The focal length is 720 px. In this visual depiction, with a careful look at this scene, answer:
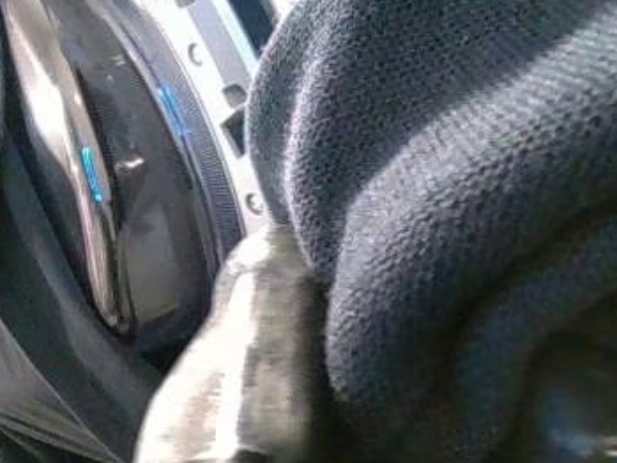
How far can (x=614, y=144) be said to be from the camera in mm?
53

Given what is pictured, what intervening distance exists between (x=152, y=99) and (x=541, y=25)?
34.0cm

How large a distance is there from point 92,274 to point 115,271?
14 mm

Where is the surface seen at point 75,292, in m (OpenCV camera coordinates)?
(-0.126, 0.033, 0.387)

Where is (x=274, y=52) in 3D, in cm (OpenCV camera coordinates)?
(-0.4, -2.1, 8.7)

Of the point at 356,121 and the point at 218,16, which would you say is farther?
the point at 218,16

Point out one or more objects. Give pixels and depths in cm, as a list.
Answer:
- black garment (559, 182): 5.4 cm

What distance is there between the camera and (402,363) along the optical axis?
6.0 centimetres

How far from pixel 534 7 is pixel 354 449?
0.043 m

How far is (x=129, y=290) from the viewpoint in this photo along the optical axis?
38.5 cm

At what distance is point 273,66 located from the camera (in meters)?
0.087

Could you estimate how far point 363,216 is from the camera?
0.219 feet

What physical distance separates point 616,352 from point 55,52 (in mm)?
353

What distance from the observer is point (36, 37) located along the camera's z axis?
36.7 centimetres

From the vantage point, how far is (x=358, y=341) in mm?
60

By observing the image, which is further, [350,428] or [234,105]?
[234,105]

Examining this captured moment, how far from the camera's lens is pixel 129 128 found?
38.4 centimetres

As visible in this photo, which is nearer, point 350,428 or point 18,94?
point 350,428
